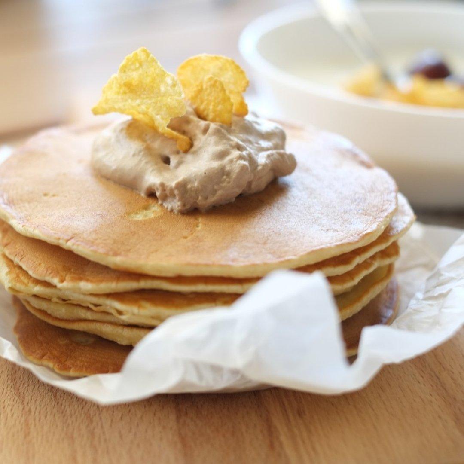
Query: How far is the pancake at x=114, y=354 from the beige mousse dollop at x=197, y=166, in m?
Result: 0.064
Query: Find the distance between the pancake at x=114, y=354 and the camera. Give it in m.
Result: 0.302
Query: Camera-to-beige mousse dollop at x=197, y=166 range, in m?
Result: 0.305
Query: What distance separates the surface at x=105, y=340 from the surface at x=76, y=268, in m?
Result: 0.029
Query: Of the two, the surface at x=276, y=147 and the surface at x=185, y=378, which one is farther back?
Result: surface at x=276, y=147
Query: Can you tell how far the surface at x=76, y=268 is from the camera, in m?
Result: 0.293
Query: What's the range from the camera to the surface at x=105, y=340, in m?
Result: 0.309
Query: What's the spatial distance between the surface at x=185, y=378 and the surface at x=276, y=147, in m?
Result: 0.090
